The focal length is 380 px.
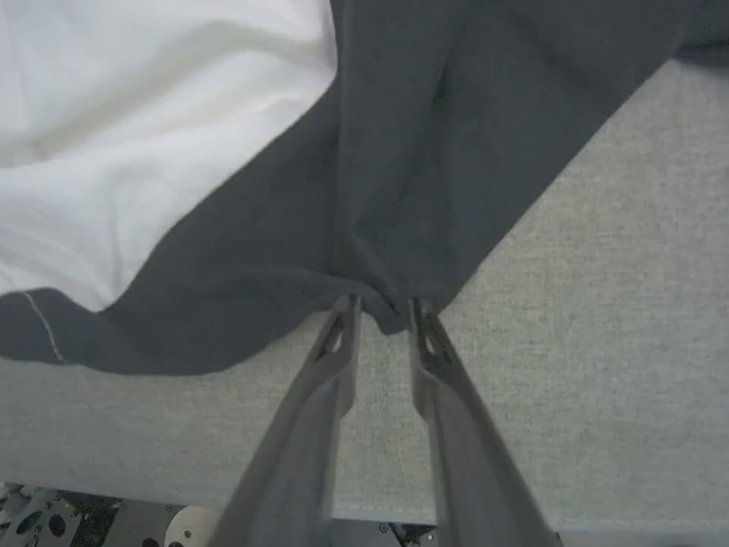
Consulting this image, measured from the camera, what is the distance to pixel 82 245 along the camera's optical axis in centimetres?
15.4

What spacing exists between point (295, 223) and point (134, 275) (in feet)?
0.240

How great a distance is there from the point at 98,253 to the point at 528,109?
17.9 centimetres

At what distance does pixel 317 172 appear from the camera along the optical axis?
14.2cm

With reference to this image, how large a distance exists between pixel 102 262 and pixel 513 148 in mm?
169

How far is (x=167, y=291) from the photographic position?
0.491 feet

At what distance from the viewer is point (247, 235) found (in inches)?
5.71

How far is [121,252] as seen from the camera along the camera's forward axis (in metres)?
0.154

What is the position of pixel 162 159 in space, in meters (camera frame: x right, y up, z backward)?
(-0.079, 0.044, -0.145)

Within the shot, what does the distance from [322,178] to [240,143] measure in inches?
1.37

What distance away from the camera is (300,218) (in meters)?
0.144

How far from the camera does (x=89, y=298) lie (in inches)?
6.19

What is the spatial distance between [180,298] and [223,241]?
2.9 cm

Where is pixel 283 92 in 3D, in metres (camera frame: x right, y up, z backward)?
(-0.031, 0.070, -0.143)

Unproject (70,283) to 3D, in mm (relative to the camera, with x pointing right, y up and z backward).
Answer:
(-125, -4, -158)

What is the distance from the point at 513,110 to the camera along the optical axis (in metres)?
0.133

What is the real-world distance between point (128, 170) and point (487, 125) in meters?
0.139

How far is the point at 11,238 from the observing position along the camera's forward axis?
0.158 m
